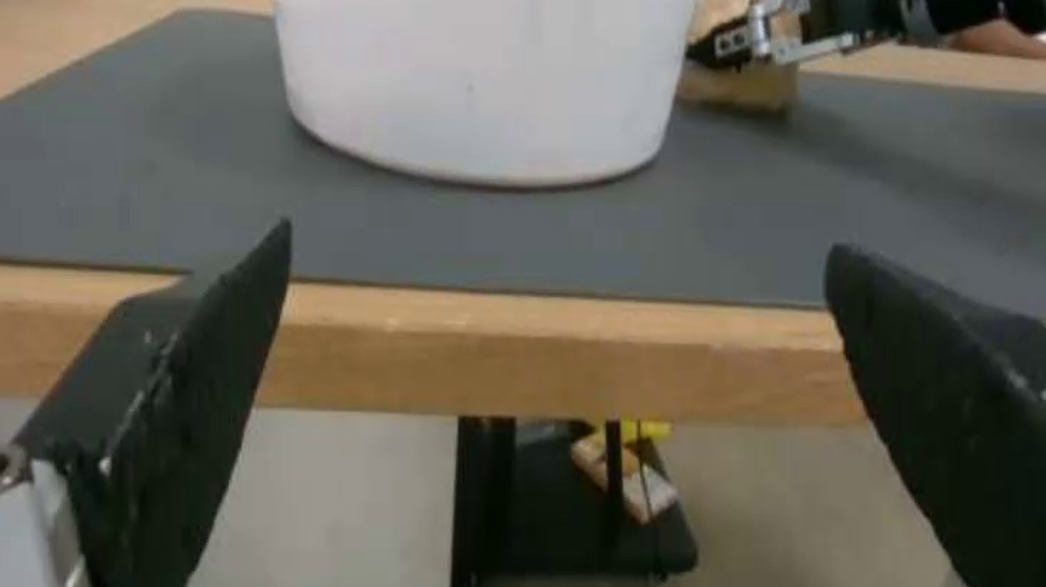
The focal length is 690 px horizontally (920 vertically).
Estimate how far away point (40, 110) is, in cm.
31.4
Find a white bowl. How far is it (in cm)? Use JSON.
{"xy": [482, 17], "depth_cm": 25.6}
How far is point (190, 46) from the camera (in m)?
0.443
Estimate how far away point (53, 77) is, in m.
0.358
